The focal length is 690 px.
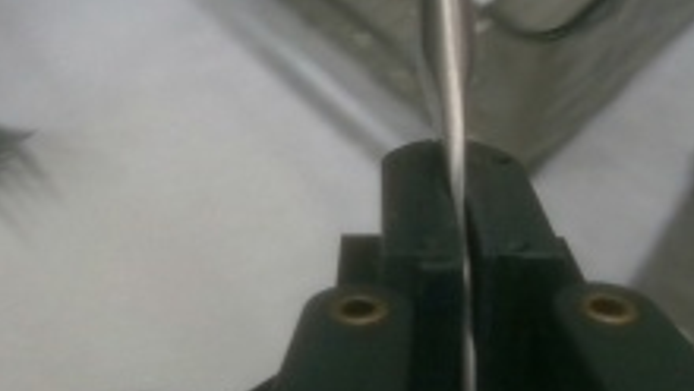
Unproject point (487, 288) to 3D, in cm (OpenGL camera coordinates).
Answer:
(1.5, -1.0, -7.5)

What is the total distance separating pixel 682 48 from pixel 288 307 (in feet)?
0.56

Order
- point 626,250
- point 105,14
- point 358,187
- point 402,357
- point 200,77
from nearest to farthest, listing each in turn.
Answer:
1. point 402,357
2. point 626,250
3. point 358,187
4. point 200,77
5. point 105,14

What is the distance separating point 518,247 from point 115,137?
0.677 feet

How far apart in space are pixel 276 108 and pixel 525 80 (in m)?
0.10

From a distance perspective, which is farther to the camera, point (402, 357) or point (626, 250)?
point (626, 250)

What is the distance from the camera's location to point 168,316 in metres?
0.22

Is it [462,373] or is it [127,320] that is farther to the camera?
[127,320]

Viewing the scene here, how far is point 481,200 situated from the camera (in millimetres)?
86

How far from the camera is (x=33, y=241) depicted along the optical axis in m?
0.24

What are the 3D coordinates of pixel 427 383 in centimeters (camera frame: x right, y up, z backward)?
(0.9, -2.1, -7.7)

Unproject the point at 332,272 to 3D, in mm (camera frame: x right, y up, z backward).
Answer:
(-4, -24, -220)

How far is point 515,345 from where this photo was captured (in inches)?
3.03

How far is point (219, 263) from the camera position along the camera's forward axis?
226 mm

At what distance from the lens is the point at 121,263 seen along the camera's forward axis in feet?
0.75

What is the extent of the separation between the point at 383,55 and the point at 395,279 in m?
0.16

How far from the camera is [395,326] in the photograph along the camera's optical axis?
0.220ft

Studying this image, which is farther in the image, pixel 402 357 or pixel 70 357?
pixel 70 357

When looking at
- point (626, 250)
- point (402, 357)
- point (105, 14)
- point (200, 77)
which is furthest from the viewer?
point (105, 14)

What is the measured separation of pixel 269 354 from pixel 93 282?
6.4cm

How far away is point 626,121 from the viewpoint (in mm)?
233

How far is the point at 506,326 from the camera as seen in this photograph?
0.250 feet

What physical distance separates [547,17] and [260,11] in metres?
0.11
